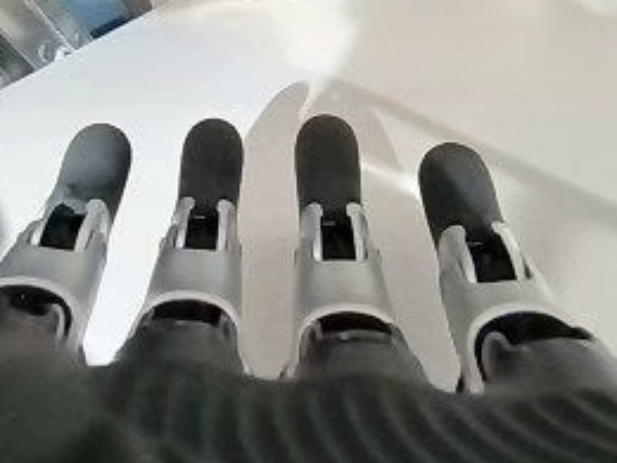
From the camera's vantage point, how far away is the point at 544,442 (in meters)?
0.07

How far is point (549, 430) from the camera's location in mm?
74

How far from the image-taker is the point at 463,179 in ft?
0.40

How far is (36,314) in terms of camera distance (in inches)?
3.56

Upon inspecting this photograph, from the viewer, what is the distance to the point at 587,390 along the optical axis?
81 millimetres

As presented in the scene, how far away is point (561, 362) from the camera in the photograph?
8.7 cm

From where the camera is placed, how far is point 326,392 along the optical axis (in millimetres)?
74
